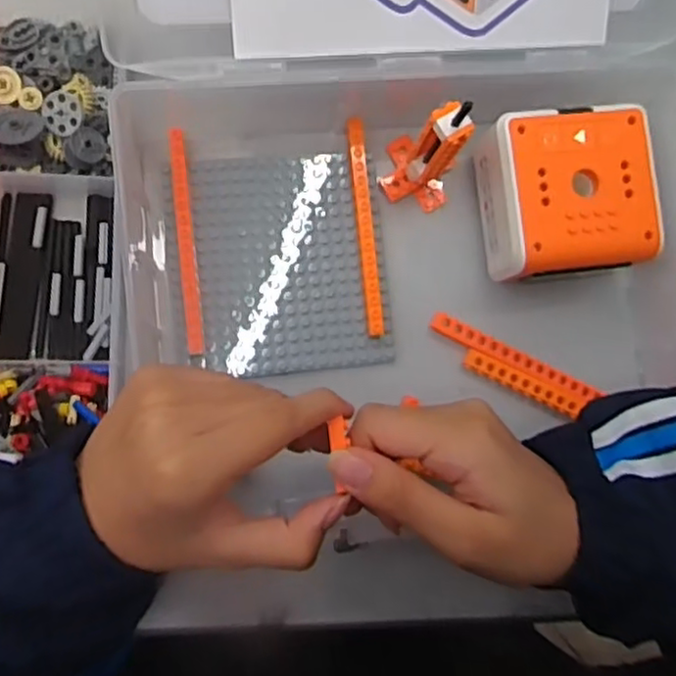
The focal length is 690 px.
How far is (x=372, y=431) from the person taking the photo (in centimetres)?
28.6

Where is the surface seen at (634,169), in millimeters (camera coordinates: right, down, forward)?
(163, -92, 378)

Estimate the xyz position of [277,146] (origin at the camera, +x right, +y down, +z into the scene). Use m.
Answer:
(-0.036, -0.114, 0.409)

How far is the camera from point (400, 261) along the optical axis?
0.414 meters

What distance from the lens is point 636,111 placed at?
1.248ft

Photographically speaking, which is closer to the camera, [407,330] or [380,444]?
[380,444]

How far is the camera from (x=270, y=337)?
401 millimetres

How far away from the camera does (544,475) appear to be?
291 millimetres

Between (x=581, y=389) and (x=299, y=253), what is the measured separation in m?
0.189

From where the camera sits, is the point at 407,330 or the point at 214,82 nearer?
the point at 214,82

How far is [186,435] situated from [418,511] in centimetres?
9.6

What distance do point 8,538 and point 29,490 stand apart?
21 millimetres

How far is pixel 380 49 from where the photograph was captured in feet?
1.171

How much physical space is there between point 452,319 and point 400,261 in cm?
4.7

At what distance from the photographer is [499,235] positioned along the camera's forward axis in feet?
1.268

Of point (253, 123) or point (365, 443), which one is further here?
point (253, 123)

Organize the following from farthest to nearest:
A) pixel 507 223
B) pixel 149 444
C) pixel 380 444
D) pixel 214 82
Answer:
pixel 507 223 → pixel 214 82 → pixel 380 444 → pixel 149 444

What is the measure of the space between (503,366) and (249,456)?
0.662 ft

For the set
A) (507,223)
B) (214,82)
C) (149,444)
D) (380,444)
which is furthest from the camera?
(507,223)

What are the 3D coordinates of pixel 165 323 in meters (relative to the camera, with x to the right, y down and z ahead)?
(-0.098, -0.008, 0.389)

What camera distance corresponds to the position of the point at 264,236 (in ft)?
1.341

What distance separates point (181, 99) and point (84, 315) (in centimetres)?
13.6

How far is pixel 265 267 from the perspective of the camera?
40.8 cm
